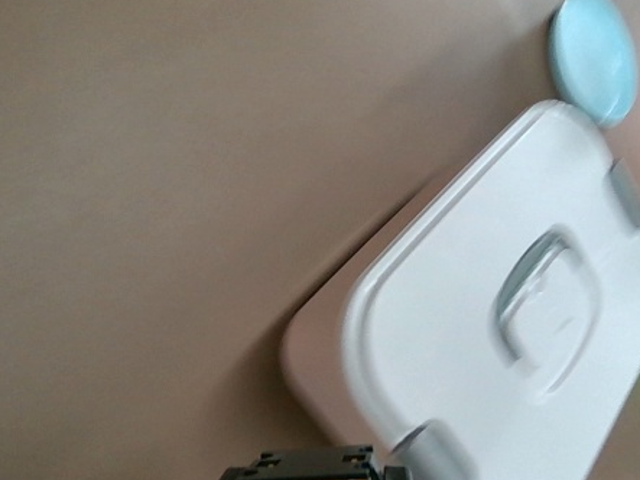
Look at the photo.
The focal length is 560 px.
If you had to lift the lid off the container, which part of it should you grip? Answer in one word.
Handle
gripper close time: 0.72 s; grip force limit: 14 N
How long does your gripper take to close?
0.72 seconds
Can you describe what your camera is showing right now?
I see a lidded container with a white top and a pinkish body on a brown surface, with a light blue rounded object near the top right corner.
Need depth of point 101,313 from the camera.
Roughly 397 millimetres.
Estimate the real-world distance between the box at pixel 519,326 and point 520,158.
Roughly 128 millimetres.
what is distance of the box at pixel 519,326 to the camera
Roughly 381 millimetres.
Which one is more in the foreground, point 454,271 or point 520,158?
Point 454,271.
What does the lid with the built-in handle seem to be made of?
Most likely plastic
